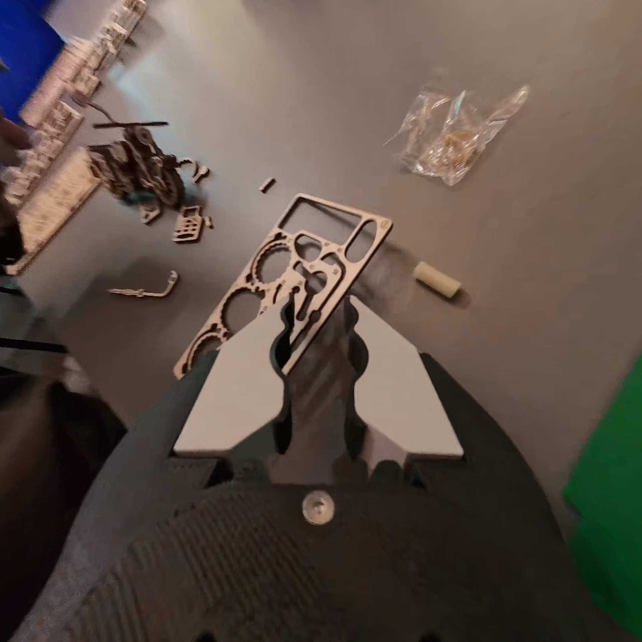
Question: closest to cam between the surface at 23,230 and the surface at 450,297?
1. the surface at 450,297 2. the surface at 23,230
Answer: 1

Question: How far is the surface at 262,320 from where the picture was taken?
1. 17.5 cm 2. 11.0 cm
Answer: 2

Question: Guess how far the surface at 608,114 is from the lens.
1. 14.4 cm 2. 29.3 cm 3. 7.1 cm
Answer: 1

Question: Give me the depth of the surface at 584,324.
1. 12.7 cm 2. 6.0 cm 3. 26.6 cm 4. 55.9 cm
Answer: 1

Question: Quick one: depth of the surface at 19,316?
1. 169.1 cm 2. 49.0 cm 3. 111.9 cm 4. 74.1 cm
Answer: 1

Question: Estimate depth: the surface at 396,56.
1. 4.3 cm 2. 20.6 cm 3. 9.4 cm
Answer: 2

